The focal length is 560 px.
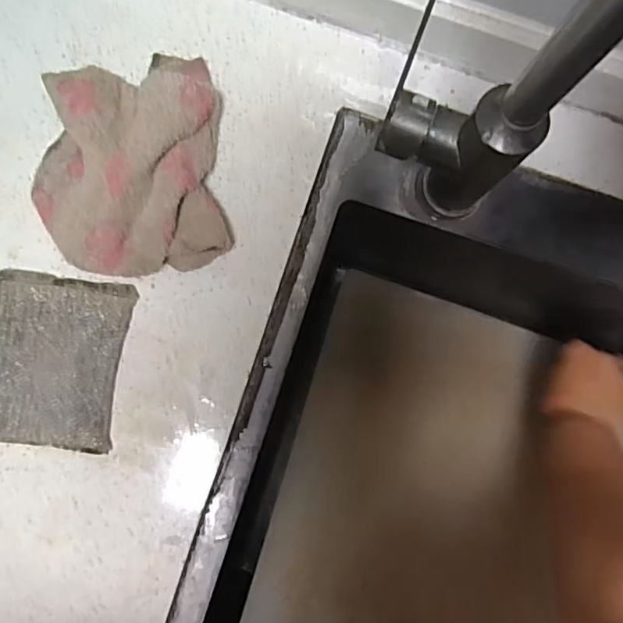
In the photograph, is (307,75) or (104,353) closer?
(104,353)

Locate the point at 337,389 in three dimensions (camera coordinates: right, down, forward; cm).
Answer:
(2.4, 7.1, 51.5)

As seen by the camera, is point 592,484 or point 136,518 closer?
point 136,518

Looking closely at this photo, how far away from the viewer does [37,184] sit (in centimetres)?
39.3

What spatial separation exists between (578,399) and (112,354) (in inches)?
15.44

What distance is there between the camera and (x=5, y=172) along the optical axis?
39.7 cm

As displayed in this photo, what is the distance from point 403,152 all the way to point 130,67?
0.729 ft

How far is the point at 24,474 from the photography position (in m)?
0.387

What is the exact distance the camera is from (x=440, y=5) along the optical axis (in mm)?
383

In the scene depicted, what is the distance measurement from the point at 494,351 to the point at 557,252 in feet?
0.622

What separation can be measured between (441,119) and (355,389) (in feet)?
0.879

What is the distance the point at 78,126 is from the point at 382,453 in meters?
0.352

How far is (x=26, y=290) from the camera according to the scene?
1.255 feet

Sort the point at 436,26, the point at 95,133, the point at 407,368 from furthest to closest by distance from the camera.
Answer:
the point at 407,368 → the point at 436,26 → the point at 95,133

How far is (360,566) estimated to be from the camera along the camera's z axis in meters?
0.437

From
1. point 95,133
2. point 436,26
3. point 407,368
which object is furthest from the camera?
point 407,368

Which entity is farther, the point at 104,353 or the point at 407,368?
the point at 407,368

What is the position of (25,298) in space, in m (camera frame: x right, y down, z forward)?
(-0.195, -0.009, 0.382)

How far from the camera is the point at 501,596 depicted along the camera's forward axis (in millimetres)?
437

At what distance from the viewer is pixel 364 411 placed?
1.674 feet

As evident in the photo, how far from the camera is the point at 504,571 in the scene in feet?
1.468

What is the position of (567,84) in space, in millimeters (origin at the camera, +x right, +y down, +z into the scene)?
(112, -99, 238)

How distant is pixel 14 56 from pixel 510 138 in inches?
14.19
